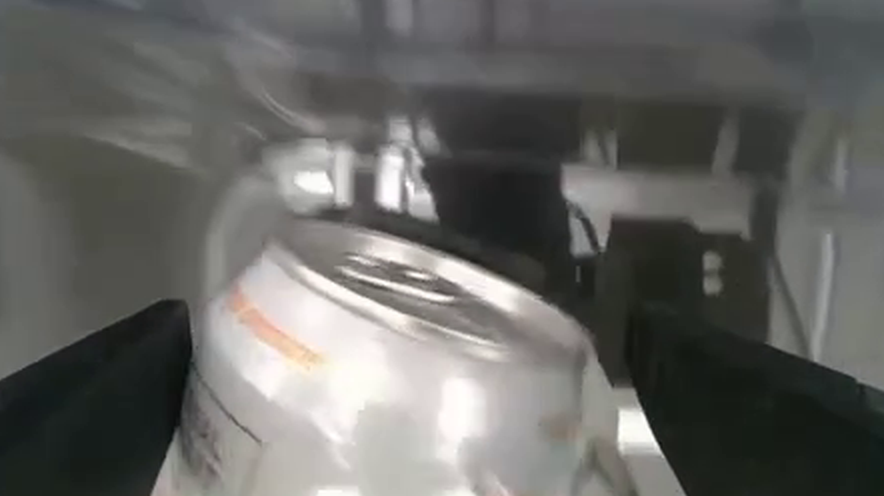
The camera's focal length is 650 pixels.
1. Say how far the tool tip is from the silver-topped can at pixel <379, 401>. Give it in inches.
0.9 in.
